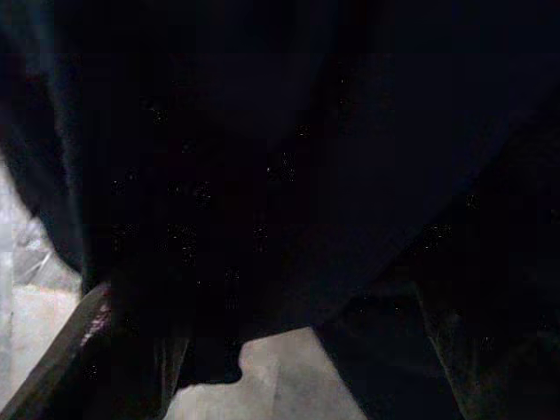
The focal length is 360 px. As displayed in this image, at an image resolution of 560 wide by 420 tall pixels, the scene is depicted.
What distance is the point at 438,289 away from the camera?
0.07 m

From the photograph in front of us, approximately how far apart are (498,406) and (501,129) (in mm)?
47

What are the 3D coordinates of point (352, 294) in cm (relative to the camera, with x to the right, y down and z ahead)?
(1.7, 2.0, 8.4)

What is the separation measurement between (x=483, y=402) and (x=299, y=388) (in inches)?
26.58

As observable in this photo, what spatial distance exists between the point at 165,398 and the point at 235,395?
66.7 cm

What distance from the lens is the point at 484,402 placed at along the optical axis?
0.06m

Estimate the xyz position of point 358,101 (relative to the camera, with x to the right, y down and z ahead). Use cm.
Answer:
(1.3, -1.9, 6.2)

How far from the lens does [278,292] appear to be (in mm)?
87

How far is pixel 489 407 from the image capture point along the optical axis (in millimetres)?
63

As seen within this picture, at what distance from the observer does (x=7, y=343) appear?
75.0 cm

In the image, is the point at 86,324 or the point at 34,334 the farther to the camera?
the point at 34,334

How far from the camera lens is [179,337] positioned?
7.6 centimetres

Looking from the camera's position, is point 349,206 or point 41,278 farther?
point 41,278

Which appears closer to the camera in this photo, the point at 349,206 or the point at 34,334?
the point at 349,206

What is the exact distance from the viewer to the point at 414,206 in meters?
0.07

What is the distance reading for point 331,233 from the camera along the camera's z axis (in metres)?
0.07

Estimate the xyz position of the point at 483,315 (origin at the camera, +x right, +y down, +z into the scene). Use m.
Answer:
(0.036, 0.019, 0.063)

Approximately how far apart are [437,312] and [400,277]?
0.051 feet

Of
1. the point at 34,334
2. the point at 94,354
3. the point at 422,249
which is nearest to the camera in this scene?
the point at 94,354

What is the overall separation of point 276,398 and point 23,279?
25.34 inches

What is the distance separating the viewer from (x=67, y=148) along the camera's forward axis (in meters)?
0.06

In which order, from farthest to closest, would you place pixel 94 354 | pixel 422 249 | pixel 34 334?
1. pixel 34 334
2. pixel 422 249
3. pixel 94 354

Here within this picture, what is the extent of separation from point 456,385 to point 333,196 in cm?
4.5
